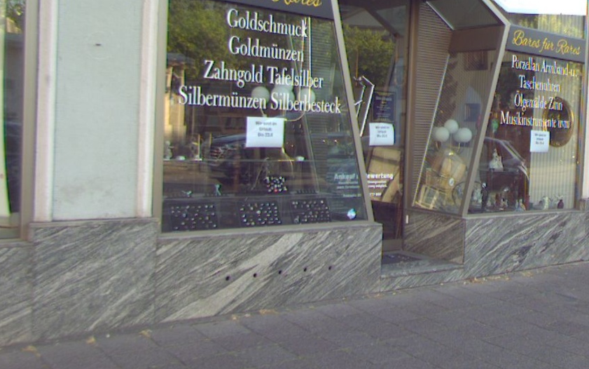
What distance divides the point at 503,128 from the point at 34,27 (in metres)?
4.93

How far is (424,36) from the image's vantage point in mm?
6768

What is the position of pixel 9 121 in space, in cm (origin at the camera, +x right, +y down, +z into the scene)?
(-161, -36, 441)

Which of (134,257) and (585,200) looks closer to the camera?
(134,257)

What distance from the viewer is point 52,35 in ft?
14.4

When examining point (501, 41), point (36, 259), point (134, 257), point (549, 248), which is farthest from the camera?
point (549, 248)

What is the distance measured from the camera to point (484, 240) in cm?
626

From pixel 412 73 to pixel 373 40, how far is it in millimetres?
5140

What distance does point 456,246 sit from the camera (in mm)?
6300

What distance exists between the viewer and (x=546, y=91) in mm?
7541

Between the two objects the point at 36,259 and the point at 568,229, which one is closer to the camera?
the point at 36,259

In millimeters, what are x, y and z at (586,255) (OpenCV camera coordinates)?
(3126, 739, 7074)

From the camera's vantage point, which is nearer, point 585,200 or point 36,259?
point 36,259

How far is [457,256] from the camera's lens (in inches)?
246

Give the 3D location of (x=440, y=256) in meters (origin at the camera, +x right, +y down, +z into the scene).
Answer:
(1.36, 0.65, 6.35)

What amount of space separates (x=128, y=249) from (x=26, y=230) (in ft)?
1.88

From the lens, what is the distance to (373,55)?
11.7 metres

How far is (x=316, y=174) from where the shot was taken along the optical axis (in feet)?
20.4

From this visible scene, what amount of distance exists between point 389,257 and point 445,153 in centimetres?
157

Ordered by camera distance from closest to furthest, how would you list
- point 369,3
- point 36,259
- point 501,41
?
1. point 36,259
2. point 501,41
3. point 369,3

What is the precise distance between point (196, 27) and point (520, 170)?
553cm

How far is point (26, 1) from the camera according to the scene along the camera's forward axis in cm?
430

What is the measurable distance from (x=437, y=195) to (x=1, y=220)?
3954mm
